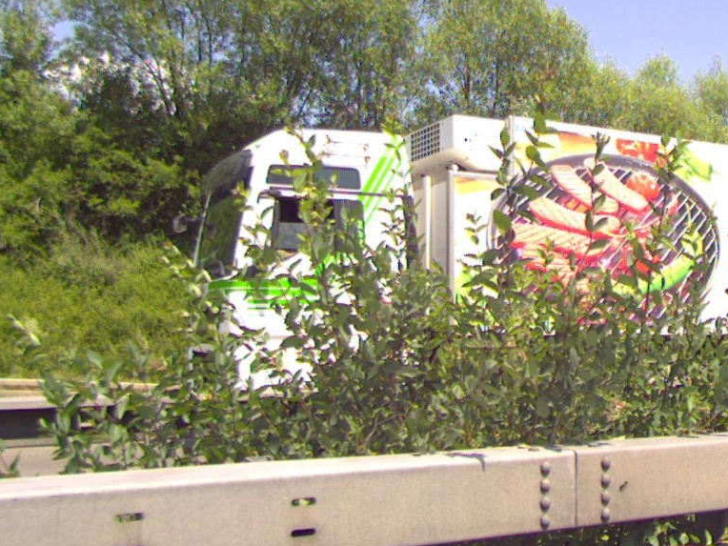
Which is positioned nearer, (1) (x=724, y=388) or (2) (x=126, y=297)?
(1) (x=724, y=388)

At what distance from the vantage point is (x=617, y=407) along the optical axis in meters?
2.76

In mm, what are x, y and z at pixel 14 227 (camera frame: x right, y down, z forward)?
(-8034, -1001, 23527)

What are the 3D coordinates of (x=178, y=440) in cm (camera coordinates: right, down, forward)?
(-71, 64, 381)

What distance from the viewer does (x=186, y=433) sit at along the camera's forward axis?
11.6 feet

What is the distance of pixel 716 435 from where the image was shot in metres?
2.85

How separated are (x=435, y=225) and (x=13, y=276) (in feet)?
47.3

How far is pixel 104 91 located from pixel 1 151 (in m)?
3.61

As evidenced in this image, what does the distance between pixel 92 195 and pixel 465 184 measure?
14.9 m

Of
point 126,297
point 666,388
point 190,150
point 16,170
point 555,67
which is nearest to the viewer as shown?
point 555,67

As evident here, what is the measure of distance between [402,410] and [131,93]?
27.5 m

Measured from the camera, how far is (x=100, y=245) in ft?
81.0

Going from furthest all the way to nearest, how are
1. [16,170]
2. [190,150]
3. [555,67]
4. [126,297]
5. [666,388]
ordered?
1. [190,150]
2. [16,170]
3. [126,297]
4. [666,388]
5. [555,67]

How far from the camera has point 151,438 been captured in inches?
151

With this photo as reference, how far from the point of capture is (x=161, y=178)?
26030mm

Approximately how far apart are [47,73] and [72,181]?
14.2ft

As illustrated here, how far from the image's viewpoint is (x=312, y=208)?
2573mm

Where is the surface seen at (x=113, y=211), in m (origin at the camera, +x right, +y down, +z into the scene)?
(-6.35, -1.52, 25.64)

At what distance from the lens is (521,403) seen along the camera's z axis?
2333 mm

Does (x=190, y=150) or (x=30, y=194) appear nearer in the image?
(x=30, y=194)

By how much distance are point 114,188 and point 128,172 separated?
51 cm

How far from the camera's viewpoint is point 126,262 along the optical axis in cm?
2423

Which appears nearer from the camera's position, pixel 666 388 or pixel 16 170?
pixel 666 388
